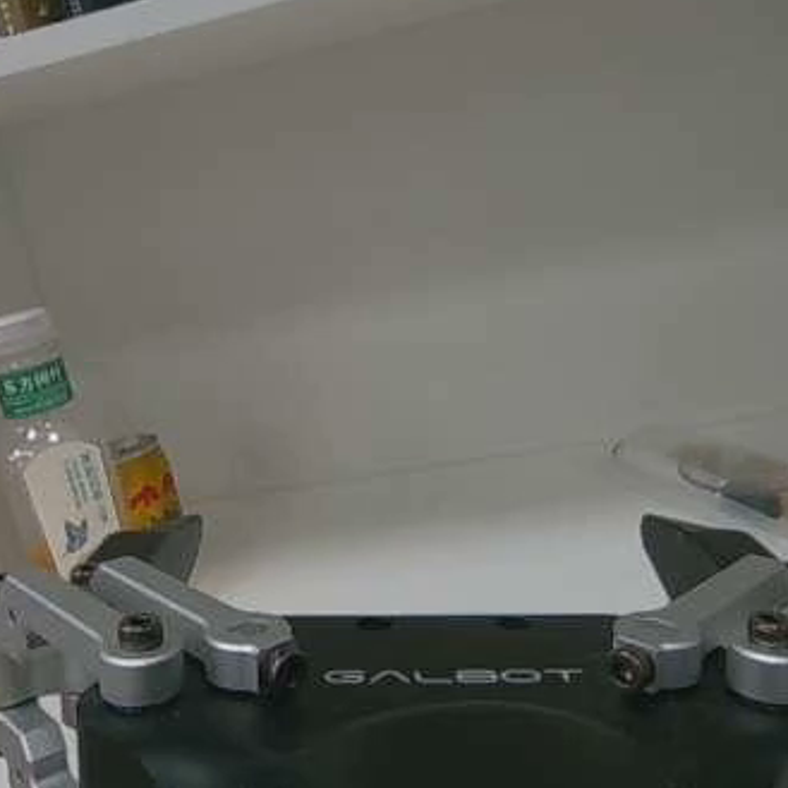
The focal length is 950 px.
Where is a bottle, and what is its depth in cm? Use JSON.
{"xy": [53, 465], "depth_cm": 52.3}
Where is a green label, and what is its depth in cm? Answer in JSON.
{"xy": [39, 389], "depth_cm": 52.7}
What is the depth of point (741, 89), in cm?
61.9
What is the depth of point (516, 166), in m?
0.654
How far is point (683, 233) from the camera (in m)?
0.645
